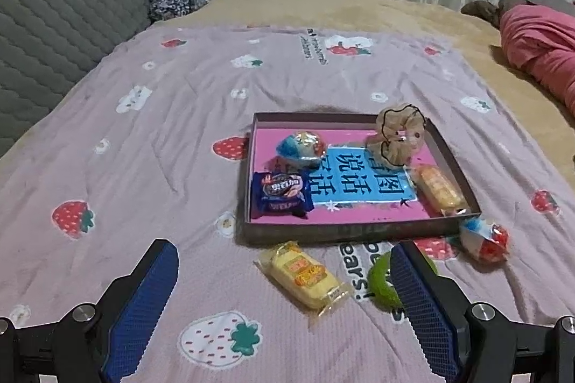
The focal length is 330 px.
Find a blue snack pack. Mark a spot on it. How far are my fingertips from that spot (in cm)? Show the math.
Where the fingertips would meet: pixel (286, 242), depth ≈ 13.1 cm
Blue snack pack: pixel (275, 193), depth ≈ 40.8 cm
Forward = object depth − fingertip depth = 40.8 − 13.1 = 27.7 cm
Right of the fingertips ≈ -1.4 cm
Down from the fingertips ≈ 1.3 cm
Distance = √(forward² + right² + down²) = √(27.7² + (-1.4)² + 1.3²) = 27.8 cm
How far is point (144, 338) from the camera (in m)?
0.080
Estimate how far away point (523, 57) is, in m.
0.814
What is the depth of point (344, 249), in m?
0.380
